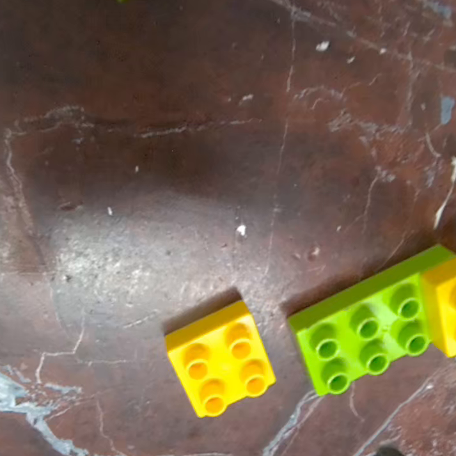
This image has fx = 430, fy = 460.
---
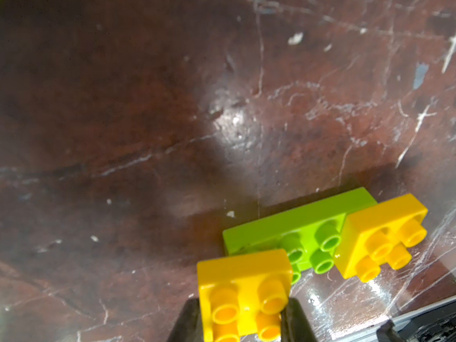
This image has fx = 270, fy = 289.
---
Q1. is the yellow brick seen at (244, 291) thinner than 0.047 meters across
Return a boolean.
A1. true

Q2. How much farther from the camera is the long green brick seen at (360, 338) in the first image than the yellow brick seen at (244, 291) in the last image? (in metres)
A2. 0.068

